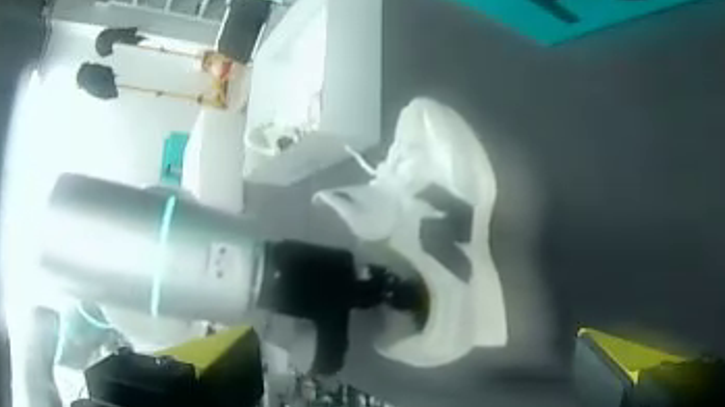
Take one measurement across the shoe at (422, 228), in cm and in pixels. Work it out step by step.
True size ≈ 21.9 cm
Endpoints: (389, 150), (473, 347)
Size in the image = √((473 − 389)² + (347 − 150)²) = 214 px
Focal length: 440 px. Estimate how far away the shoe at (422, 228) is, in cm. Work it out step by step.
Depth = focal length × true size ÷ size in the image = 440 × 21.9 ÷ 214 = 45.0 cm
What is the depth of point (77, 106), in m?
3.457
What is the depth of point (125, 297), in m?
0.271
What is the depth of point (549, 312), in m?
0.376
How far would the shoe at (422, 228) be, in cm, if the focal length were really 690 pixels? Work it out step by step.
Depth = focal length × true size ÷ size in the image = 690 × 21.9 ÷ 214 = 70.6 cm
